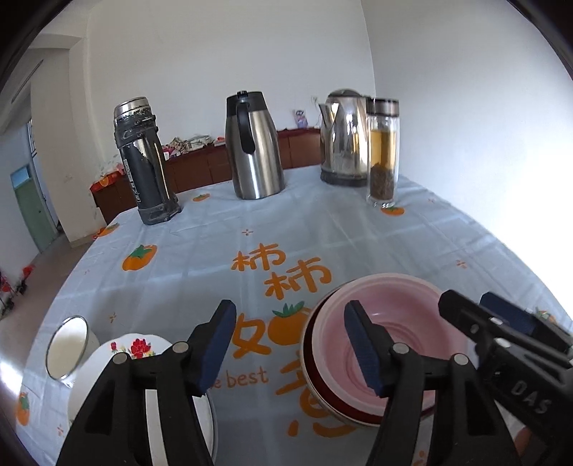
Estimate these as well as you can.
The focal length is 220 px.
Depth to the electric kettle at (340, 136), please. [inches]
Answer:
18.8 in
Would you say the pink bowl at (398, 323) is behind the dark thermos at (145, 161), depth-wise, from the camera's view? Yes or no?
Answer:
no
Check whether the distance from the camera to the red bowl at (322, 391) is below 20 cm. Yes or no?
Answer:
yes
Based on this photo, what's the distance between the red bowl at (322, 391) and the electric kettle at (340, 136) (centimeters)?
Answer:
52.2 cm
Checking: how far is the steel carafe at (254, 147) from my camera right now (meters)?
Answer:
0.420 m
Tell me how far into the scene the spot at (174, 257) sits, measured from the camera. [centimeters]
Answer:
35.4 cm
